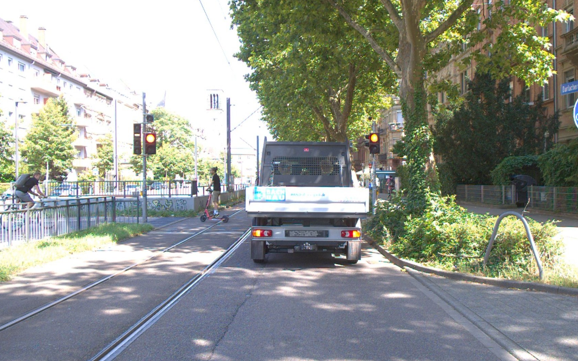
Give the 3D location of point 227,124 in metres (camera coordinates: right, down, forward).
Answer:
(-4.32, -3.73, 38.90)

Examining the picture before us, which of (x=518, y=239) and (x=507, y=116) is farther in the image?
(x=507, y=116)

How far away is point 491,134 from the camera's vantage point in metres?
28.2

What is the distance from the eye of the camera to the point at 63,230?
1381cm

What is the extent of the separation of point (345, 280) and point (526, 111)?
23.7 meters

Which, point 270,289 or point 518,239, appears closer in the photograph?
point 270,289

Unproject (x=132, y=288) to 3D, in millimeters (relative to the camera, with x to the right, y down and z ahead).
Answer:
(-2232, 1468, 7924)

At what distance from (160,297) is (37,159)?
47.2m

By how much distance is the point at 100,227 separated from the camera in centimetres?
1577

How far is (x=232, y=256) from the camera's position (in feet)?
36.3

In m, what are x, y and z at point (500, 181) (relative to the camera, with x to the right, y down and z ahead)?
(10.12, 0.03, 25.94)

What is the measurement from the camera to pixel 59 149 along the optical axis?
1967 inches

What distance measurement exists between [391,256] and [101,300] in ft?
19.4

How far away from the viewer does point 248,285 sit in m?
8.80

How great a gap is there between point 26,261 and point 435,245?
23.5 feet

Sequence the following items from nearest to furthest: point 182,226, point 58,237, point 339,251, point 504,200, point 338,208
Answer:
point 338,208 → point 339,251 → point 58,237 → point 182,226 → point 504,200

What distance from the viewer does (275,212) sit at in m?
9.22

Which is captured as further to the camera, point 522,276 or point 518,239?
point 518,239

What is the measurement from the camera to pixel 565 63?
100.0 ft

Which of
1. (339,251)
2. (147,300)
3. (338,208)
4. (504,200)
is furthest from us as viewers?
(504,200)

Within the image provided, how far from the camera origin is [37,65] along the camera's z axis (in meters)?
67.7

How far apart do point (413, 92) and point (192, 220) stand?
10382 millimetres

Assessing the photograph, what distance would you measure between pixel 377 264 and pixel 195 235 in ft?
23.6
